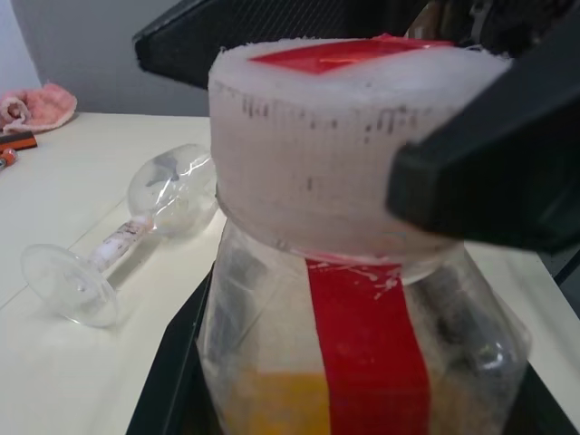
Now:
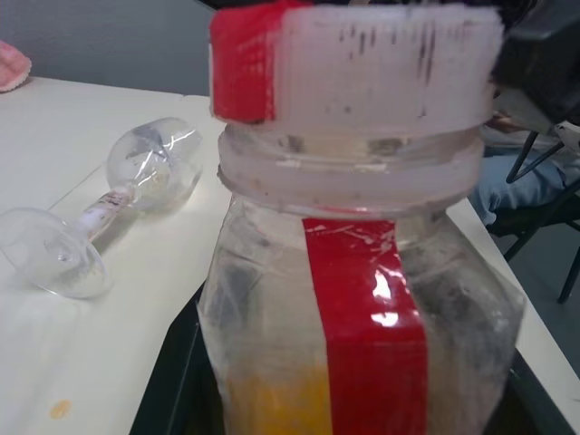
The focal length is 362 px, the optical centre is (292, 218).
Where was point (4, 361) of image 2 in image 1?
[26, 390]
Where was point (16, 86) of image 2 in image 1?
[63, 123]
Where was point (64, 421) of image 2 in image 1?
out of view
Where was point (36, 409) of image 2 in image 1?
out of view
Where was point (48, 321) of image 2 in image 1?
[68, 350]
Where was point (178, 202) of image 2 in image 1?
[198, 226]
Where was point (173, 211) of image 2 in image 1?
[193, 236]
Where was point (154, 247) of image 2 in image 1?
[172, 273]
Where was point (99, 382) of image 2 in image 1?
[108, 414]
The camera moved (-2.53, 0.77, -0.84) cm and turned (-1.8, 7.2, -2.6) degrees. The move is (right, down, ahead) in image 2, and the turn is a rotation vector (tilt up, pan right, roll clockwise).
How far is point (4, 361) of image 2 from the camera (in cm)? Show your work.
In image 1: (26, 390)
Lens distortion: small
Without the rotation = (26, 390) rotated by (1.8, -7.2, 2.6) degrees = (-55, 380)
Disparity in x = -55 - 4 = -59 px
Pixels from centre = -55 - 292 = -347 px
Depth = (focal length * move right - pixels from centre * move ahead) / disparity = (362 * (-2.53) - (-347) * (-0.84)) / (-59) = (-915.86 - 291.48) / (-59) = -1207.34 / (-59) = 20.5 cm
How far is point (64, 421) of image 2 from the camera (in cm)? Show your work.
In image 1: out of view, so can't triangulate
Depth by eye ≈ 17.7 cm
